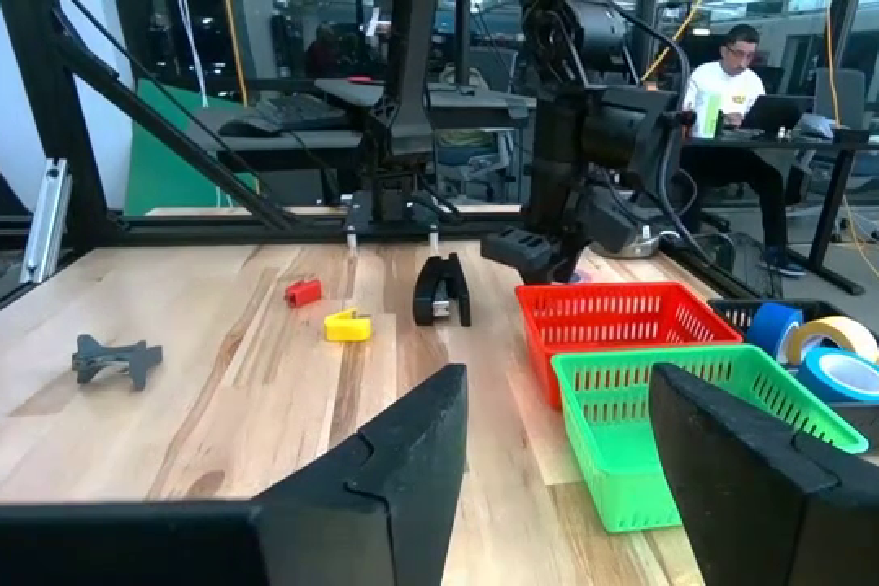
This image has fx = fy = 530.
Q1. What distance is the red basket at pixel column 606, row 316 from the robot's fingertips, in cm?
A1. 37.2 cm

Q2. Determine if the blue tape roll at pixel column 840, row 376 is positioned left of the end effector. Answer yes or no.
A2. No

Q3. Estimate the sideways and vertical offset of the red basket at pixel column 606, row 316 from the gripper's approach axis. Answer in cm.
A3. 7.1 cm to the right, 13.0 cm down

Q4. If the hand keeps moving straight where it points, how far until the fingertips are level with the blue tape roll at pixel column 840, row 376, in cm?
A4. 21.5 cm

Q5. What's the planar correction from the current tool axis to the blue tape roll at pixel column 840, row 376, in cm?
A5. 20.8 cm to the right, 12.0 cm down

